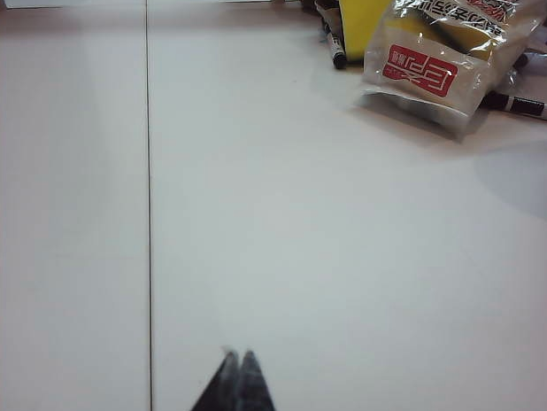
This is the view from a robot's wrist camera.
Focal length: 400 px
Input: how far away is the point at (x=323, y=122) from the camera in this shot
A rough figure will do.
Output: 15 inches
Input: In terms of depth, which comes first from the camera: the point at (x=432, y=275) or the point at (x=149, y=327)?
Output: the point at (x=149, y=327)
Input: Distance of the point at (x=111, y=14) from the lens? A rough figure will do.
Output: 23 inches
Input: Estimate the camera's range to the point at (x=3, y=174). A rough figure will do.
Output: 12 inches
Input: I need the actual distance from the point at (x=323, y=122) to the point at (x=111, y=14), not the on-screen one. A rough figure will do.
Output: 15 inches
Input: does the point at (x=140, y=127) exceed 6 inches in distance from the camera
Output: yes
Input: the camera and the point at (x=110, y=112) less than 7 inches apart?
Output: no
